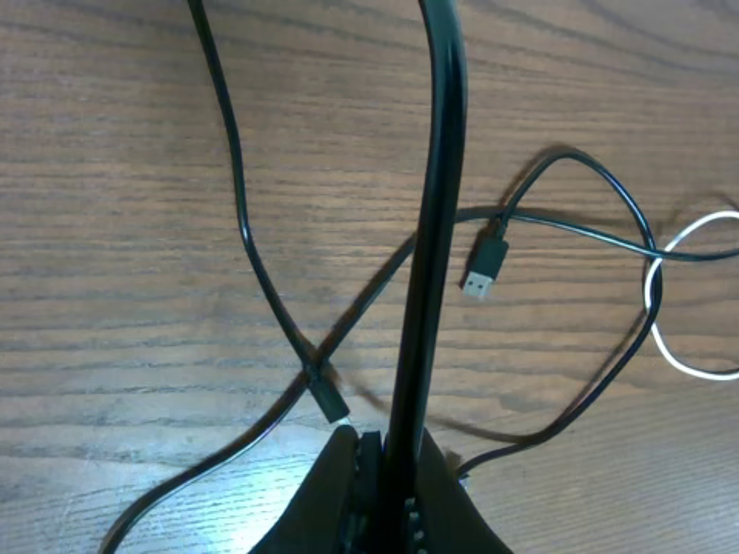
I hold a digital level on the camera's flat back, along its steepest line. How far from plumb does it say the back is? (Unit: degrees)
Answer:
73
